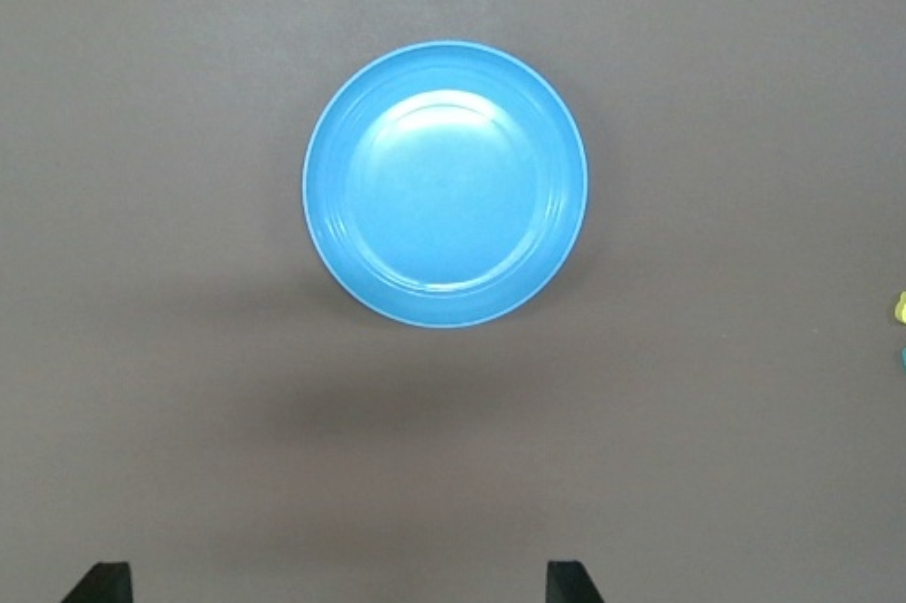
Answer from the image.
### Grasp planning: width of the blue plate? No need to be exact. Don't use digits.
One hundred ninety-seven millimetres.

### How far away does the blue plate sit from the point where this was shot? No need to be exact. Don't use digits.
Five hundred five millimetres.

